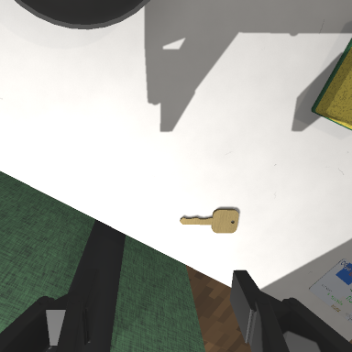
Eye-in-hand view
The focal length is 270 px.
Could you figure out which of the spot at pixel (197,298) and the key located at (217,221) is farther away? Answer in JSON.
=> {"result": "spot at pixel (197,298)"}
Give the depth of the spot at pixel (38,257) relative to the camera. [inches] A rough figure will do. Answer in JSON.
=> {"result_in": 21}
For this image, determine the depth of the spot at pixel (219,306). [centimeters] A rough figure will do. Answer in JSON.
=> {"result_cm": 128}
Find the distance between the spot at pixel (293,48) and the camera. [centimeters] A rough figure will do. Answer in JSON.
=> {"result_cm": 24}
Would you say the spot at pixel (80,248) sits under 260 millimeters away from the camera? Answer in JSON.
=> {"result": false}
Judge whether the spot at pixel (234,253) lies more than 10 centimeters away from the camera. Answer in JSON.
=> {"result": true}
